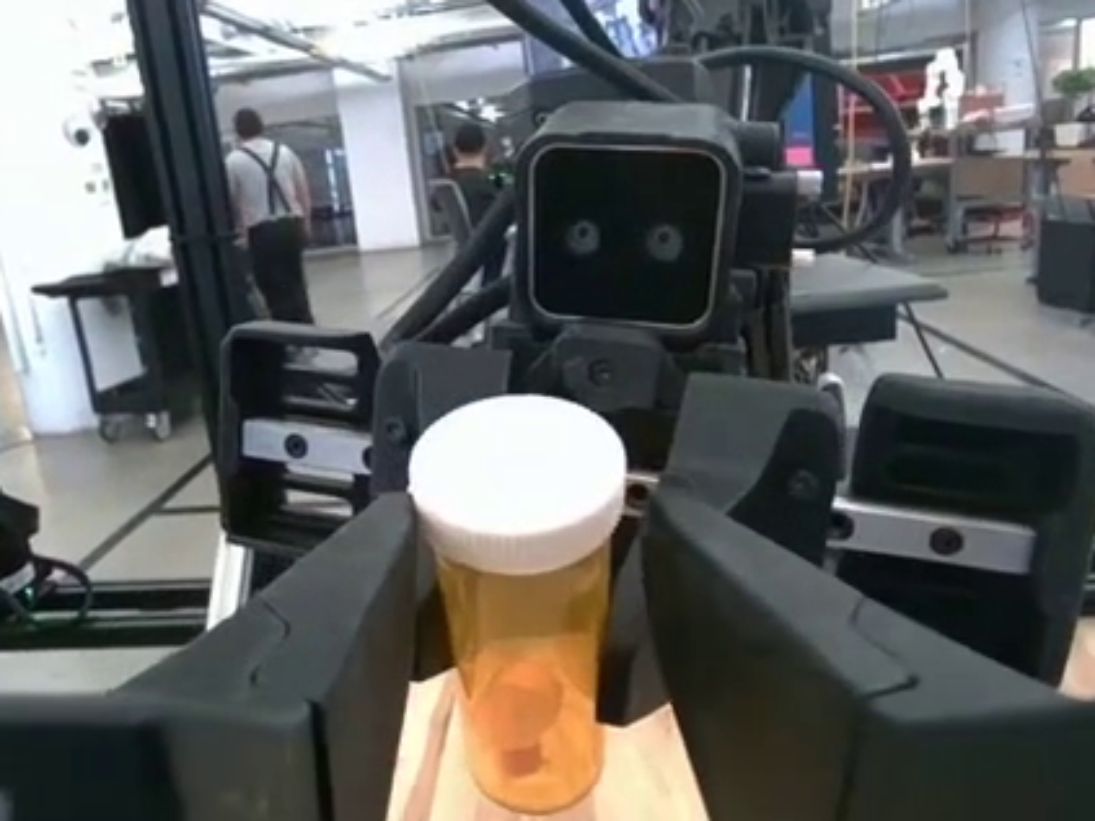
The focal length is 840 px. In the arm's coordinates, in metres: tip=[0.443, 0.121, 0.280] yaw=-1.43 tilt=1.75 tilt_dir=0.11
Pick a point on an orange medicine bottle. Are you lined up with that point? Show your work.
Orange medicine bottle: at (521, 459)
Spot straight below the gripper: (563, 733)
Offset right in the picture ≈ -0.001 m
Offset up in the picture ≈ -0.008 m, after correcting for the viewing angle (in raw pixels, the point is above the landing spot)
Picture right, in the arm's axes = (cos(yaw), sin(yaw)) = (cos(-1.43), sin(-1.43)) = (0.140, -0.990)
Picture up, in the arm's axes = (-sin(yaw), cos(yaw)) = (0.990, 0.140)
Move = offset right × picture right + offset up × picture up = -0.001 × (0.140, -0.990) + (-0.008) × (0.990, 0.140) = (-0.008, 0.000) m
Target = tip + move = (0.443, 0.121) + (-0.008, 0.000) = (0.435, 0.121) m
Distance to move = √((-0.008)² + 0.000²) = 0.008 m
Lined up (within 0.02 m)? 0.008 < 0.02, so yes
